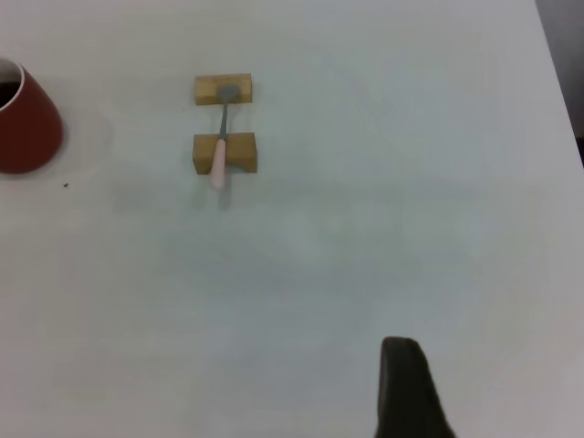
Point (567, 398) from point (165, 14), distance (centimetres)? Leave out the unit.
58.4
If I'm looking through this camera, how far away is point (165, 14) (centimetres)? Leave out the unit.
67.3
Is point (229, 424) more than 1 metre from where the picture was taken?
No
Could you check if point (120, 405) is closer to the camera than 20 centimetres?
No
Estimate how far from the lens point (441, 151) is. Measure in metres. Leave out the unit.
0.568
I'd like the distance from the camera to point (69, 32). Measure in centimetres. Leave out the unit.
66.0
